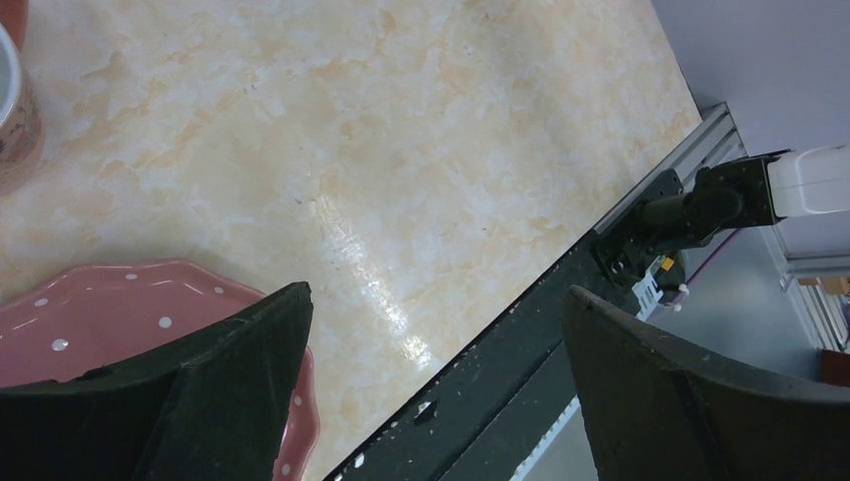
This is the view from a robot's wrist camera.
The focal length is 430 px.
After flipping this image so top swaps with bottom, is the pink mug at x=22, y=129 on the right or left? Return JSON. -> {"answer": "left"}
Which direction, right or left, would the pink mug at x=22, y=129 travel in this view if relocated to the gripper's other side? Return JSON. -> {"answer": "right"}
